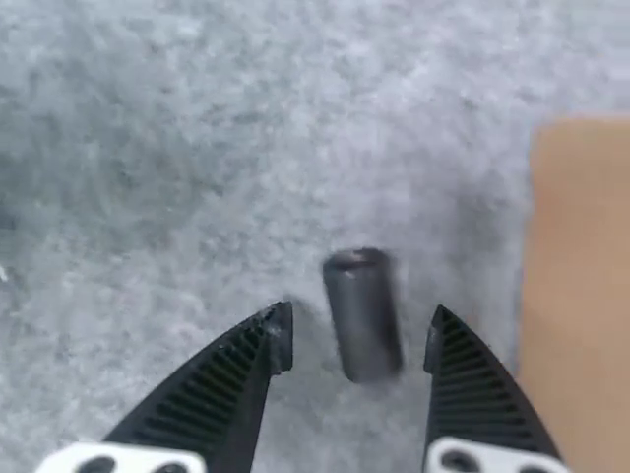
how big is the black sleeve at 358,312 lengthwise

Maybe 1.5 inches.

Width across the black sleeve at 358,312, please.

Approximately 0.7 inches.

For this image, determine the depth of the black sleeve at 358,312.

Somewhere near 4.8 inches.

